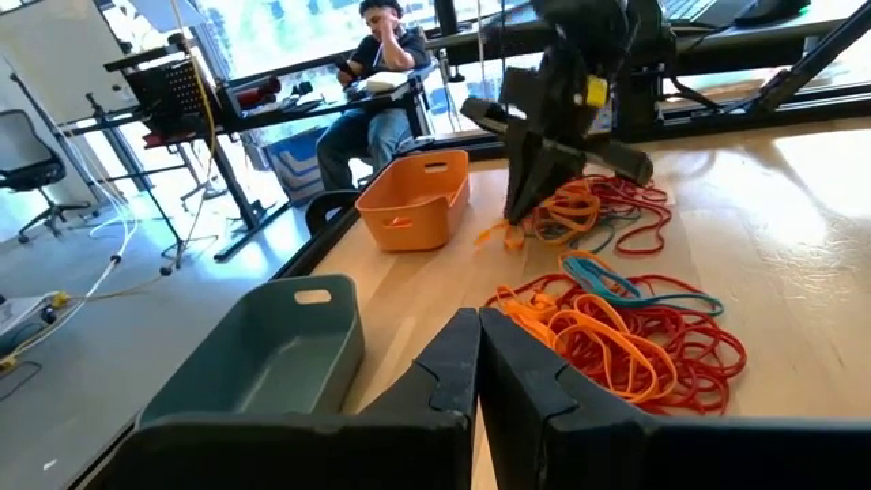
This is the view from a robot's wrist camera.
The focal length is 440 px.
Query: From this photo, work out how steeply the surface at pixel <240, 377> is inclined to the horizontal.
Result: 76°
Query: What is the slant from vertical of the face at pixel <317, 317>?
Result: 11°
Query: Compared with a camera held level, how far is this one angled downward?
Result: 28°
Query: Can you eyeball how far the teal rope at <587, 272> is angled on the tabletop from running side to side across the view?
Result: 42°
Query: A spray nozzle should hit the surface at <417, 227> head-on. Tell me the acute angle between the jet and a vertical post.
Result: 90°
